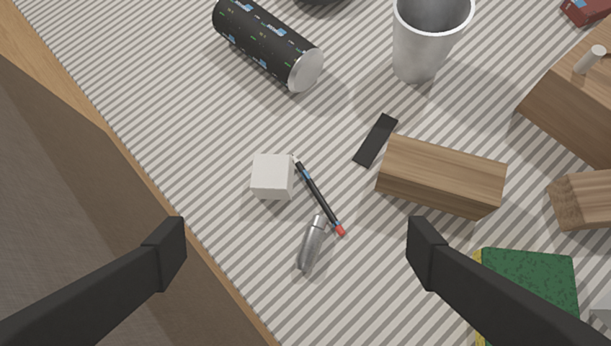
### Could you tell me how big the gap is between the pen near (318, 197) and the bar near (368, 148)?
2 inches

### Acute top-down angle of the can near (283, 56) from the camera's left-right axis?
45 degrees

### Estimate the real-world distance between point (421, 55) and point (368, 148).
4 inches

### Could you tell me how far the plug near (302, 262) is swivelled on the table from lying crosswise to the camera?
70 degrees

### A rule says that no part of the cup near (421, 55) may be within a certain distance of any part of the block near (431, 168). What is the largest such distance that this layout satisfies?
3 inches

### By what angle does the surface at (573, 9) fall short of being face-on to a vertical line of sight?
90 degrees

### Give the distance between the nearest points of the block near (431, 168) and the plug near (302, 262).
2 inches

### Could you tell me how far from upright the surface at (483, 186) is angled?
90 degrees

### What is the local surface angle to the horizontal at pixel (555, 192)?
90 degrees

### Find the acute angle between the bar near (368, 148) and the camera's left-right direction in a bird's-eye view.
57 degrees

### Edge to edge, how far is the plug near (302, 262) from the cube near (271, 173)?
1 inch

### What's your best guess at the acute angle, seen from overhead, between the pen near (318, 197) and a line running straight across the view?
60 degrees

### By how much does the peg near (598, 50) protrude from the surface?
1 inch

